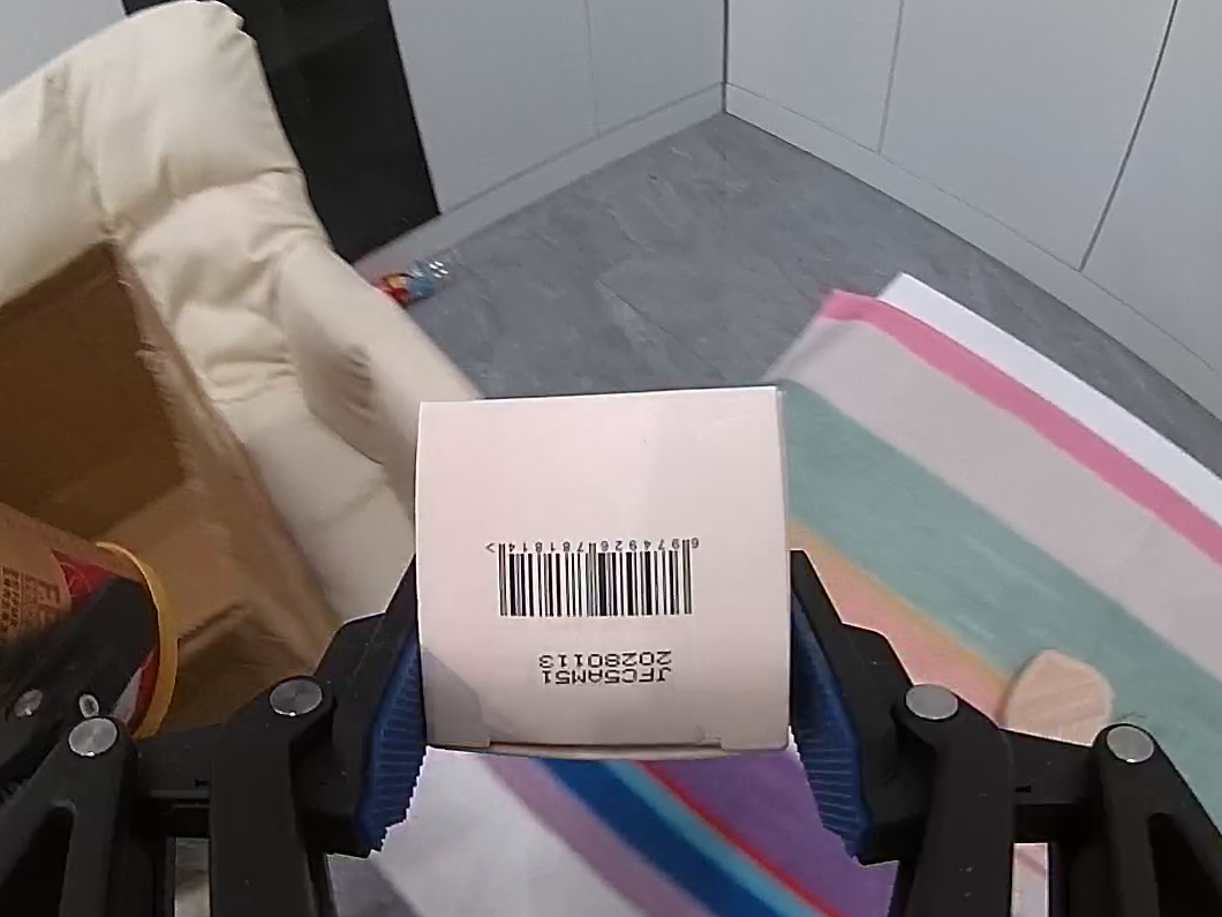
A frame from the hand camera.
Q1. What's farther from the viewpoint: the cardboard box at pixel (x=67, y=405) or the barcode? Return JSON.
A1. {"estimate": "cardboard box"}

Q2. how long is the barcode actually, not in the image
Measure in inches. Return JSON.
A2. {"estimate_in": 1.0}

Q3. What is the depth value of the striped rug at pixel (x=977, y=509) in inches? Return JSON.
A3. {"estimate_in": 15.5}

